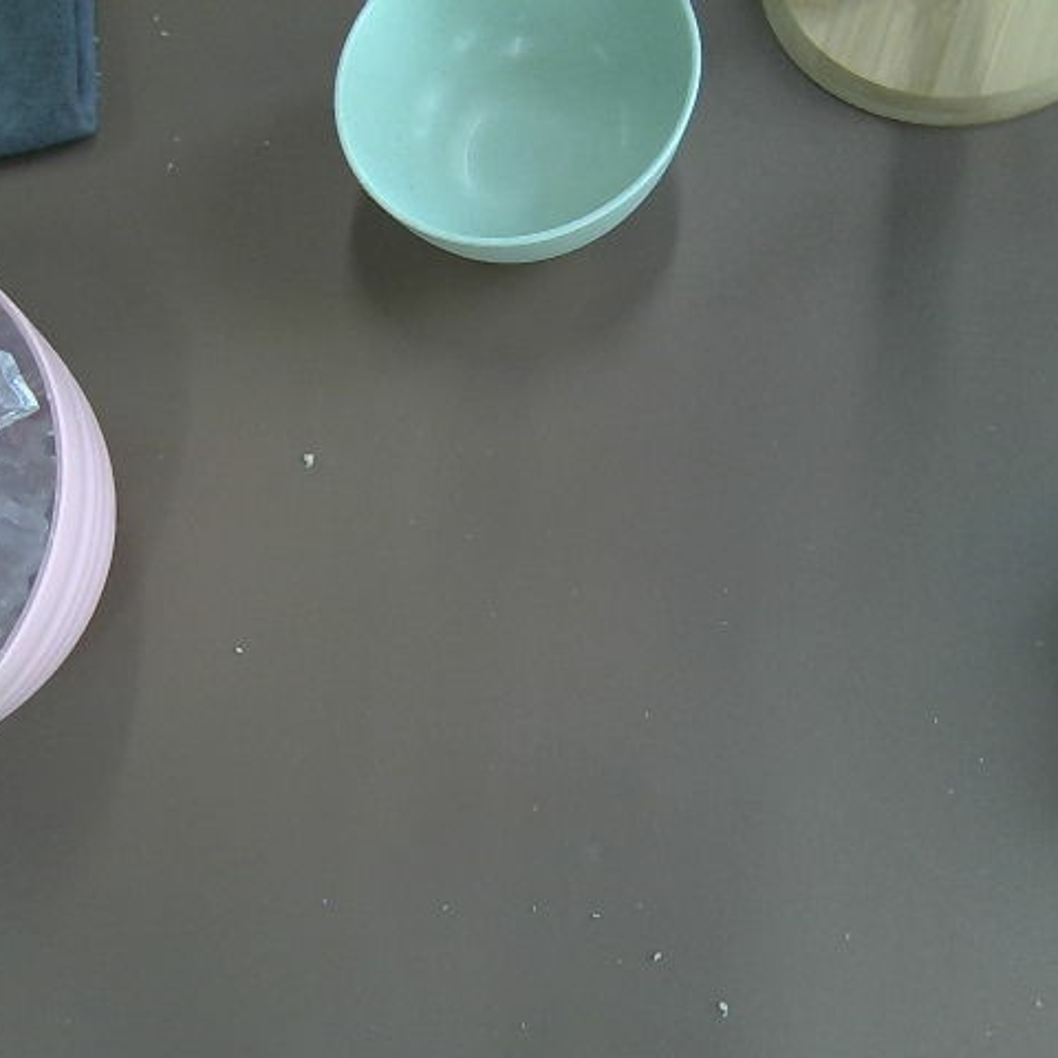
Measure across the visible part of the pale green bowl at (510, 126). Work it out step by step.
True span ≈ 12.7 cm
Edges: (338, 131), (684, 131)
Span in pixels = 684 - 338 = 346 px
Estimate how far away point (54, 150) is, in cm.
47.7
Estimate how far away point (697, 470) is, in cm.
38.8
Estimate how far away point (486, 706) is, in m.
0.387
